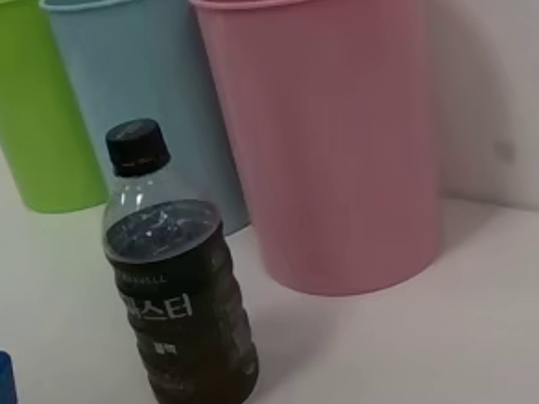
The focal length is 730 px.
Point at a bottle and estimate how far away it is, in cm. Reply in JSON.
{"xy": [170, 259], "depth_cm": 38.7}
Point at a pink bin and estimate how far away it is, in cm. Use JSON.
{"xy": [327, 95], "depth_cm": 46.7}
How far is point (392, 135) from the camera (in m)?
0.488
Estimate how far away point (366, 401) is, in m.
0.431
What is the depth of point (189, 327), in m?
0.406
